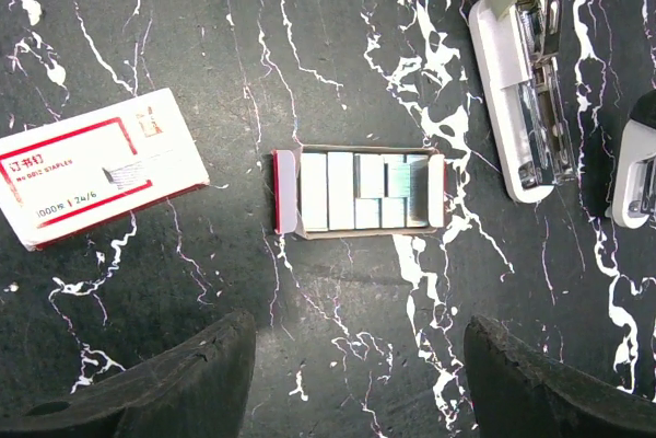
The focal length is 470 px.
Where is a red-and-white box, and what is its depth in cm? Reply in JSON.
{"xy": [79, 170], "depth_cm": 16.7}
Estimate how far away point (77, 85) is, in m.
0.18
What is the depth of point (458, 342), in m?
0.26
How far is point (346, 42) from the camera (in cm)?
21.3
